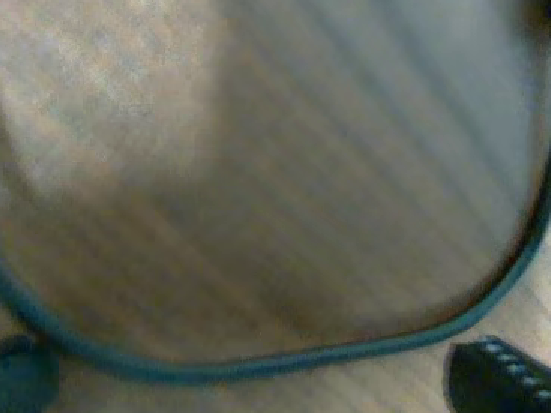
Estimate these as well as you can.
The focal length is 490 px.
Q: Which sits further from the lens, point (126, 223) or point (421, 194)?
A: Point (421, 194)
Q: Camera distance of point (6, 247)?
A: 9.7 centimeters
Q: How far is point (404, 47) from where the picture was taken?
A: 12.7 centimeters
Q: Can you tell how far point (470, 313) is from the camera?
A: 13.7 centimeters
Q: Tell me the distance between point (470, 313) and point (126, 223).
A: 9.5 centimeters
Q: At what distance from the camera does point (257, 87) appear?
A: 11.4 centimeters
